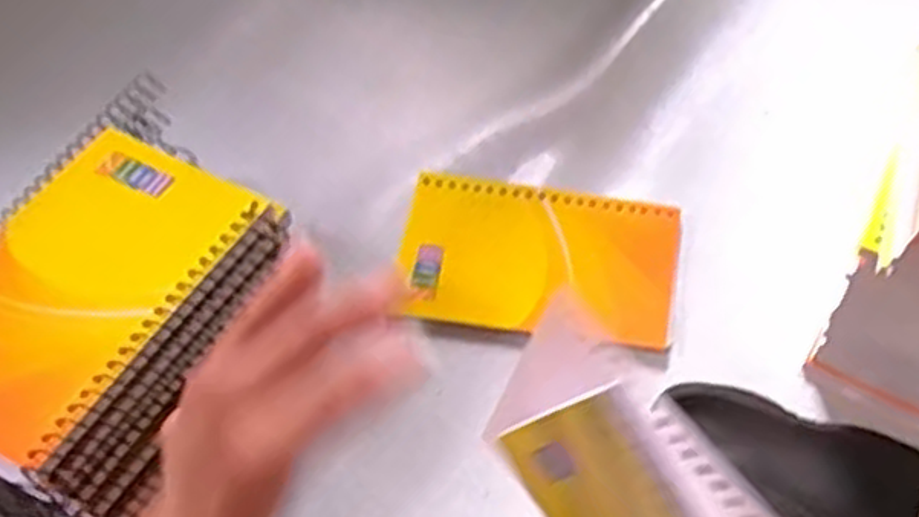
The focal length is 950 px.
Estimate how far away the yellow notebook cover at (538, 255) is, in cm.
45.7
